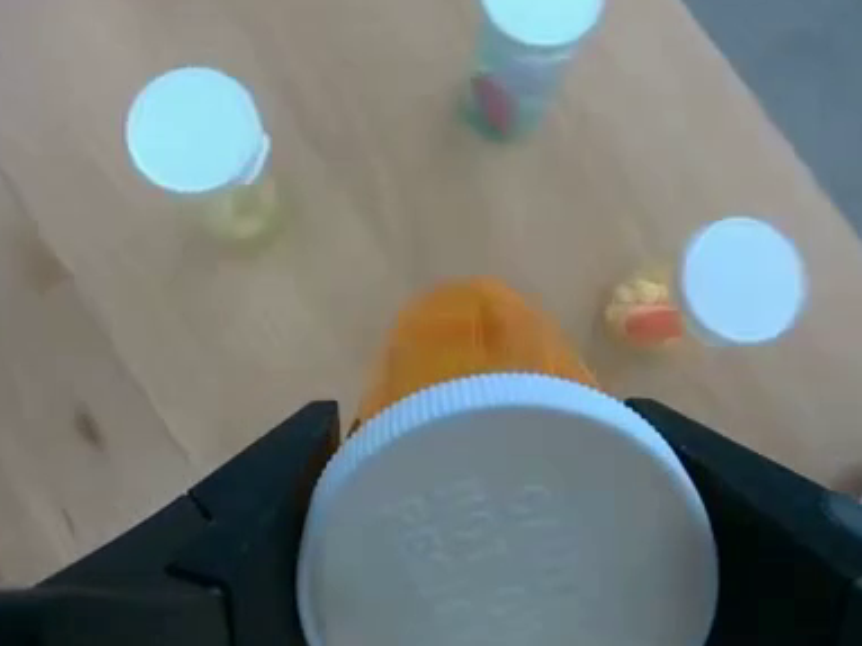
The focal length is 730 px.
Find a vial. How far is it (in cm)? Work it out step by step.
Position in the image: (196, 138)
Edge pixels: (176, 195), (253, 104)
Span in the image = √((253 - 176)² + (195 - 104)²) = 119 px
Real span ≈ 2.3 cm
Depth = focal length · real span / span in the image = 730 · 2.3 / 119 = 14.1 cm
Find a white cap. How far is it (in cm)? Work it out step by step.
Position in the image: (507, 554)
Edge pixels: (302, 549), (712, 549)
Span in the image = 712 - 302 = 410 px
Real span ≈ 4.1 cm
Depth = focal length · real span / span in the image = 730 · 4.1 / 410 = 7.3 cm
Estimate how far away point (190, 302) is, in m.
0.20
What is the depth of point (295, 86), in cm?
20.8
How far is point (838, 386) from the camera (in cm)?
20.6
